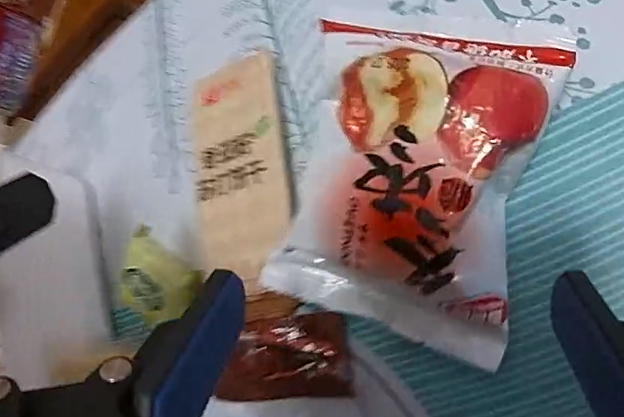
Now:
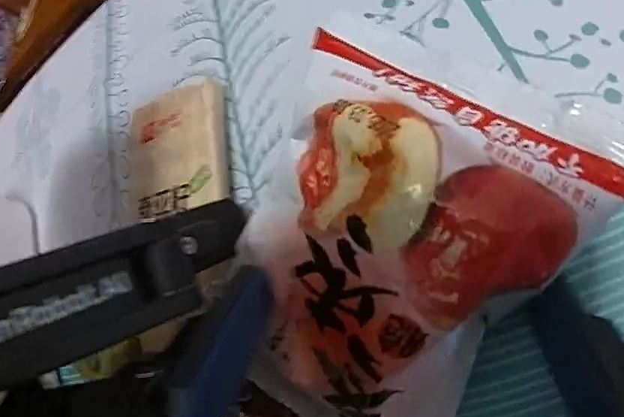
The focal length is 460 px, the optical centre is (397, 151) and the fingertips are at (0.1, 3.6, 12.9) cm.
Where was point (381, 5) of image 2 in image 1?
out of view
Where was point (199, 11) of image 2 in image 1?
out of view
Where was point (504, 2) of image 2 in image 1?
out of view
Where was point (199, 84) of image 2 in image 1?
[254, 55]
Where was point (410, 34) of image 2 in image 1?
[425, 8]
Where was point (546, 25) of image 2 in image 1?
out of view
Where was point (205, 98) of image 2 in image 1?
[262, 63]
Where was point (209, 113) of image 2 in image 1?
[267, 74]
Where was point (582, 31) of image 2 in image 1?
out of view
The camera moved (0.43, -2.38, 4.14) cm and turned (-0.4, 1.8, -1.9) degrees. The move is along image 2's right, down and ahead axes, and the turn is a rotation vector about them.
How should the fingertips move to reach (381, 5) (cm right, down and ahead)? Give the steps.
Match in image 1: out of view, so can't triangulate
Depth ≈ 15.9 cm
Right of the camera ≈ -0.6 cm
Down from the camera ≈ -5.2 cm
Offset = (right, down, depth) − fingertips = (-0.6, -5.2, 15.9) − (0.1, 3.6, 12.9) = (-0.7, -8.8, 3.0) cm
Would the fingertips close on that exact spot? no
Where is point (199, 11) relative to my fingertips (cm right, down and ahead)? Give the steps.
Match in image 1: out of view, so can't triangulate
Depth ≈ 19.5 cm
Right of the camera ≈ -9.3 cm
Down from the camera ≈ -6.6 cm
Offset = (right, down, depth) − fingertips = (-9.3, -6.6, 19.5) − (0.1, 3.6, 12.9) = (-9.4, -10.2, 6.6) cm
Would the fingertips close on that exact spot? no
